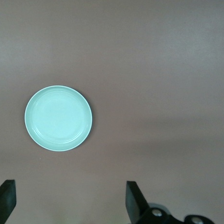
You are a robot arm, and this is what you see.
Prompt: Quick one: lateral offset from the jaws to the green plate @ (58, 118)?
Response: 67 mm left

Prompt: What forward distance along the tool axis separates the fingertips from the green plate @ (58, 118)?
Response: ~415 mm

